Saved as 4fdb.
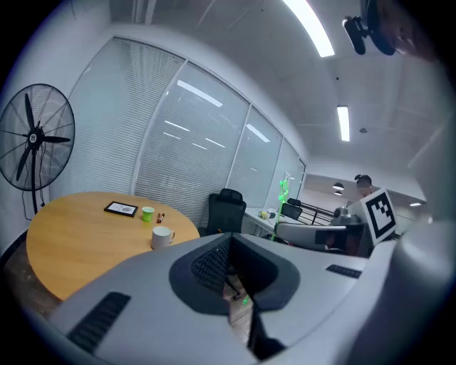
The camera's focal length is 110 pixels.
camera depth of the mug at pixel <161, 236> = 0.388 meters
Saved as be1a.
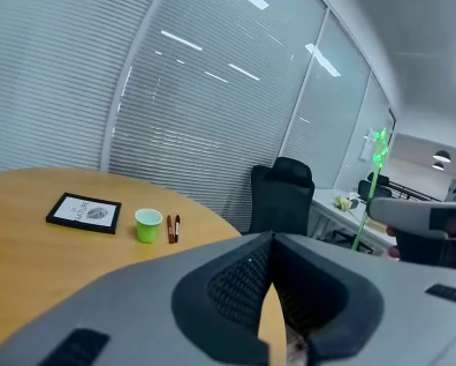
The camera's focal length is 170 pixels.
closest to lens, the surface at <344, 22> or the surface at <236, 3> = the surface at <236, 3>
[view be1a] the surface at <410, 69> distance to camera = 1.648 meters
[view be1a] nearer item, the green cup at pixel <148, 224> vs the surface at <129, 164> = the green cup at pixel <148, 224>
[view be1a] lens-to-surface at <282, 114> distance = 1.146 meters
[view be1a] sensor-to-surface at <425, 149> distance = 2.108 meters
